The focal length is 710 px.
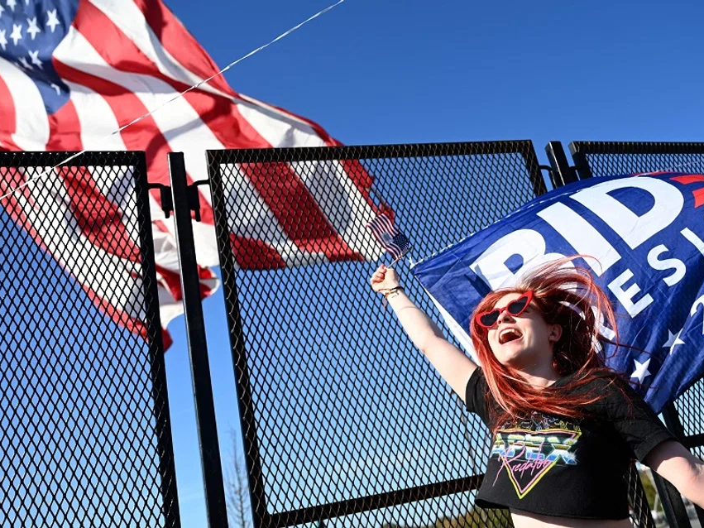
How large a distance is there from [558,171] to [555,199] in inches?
11.7

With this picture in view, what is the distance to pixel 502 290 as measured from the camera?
6.54 ft

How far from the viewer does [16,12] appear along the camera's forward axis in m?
5.98

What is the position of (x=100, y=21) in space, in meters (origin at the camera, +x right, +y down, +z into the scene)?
(-2.24, -2.16, 6.27)

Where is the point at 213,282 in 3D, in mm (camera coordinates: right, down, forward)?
(-1515, 204, 7757)

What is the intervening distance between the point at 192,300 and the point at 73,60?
4.82 meters

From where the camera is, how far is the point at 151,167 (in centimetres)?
672

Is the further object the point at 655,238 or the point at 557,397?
the point at 655,238

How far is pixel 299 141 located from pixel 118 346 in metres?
4.55

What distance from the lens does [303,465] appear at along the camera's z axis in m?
2.17

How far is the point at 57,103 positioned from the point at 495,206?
15.8 ft

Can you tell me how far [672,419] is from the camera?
2.64m

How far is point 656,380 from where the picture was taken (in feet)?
8.01

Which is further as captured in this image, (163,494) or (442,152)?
(442,152)

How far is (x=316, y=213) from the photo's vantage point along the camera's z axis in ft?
8.53

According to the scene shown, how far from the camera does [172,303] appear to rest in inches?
289

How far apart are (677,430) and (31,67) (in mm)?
5737

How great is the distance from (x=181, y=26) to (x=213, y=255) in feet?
7.14

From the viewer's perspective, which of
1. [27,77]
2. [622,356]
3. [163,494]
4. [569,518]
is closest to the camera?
[569,518]

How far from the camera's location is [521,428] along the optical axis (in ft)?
5.79

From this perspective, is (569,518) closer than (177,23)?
Yes

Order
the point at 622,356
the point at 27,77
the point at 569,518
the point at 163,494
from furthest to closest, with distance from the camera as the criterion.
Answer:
the point at 27,77 > the point at 622,356 > the point at 163,494 > the point at 569,518

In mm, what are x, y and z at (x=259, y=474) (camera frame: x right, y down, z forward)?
(-278, 631, 2125)
